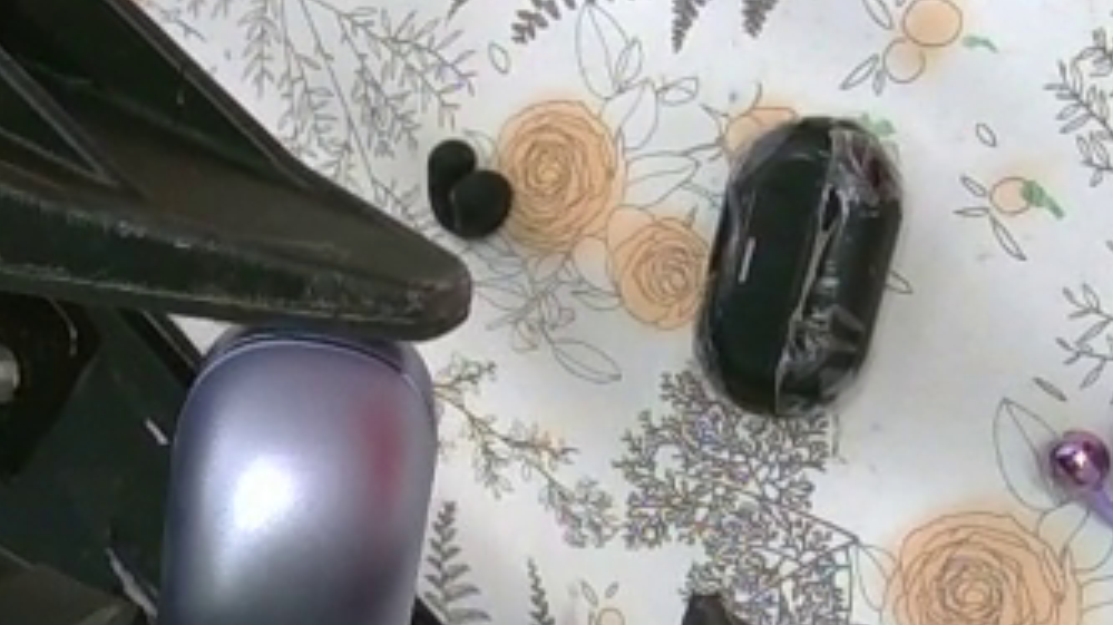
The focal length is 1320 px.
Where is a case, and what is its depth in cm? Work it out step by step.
Pixel: (299, 593)
Opposite edges: (157, 585), (409, 618)
Size in the image = sqrt((409 - 157)^2 + (618 - 585)^2) = 254 px
Real size ≈ 2.6 cm
Depth = focal length * real size / size in the image = 1320 * 2.6 / 254 = 13.5 cm
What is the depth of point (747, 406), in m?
0.299
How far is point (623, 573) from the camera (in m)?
0.340
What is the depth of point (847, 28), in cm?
30.0
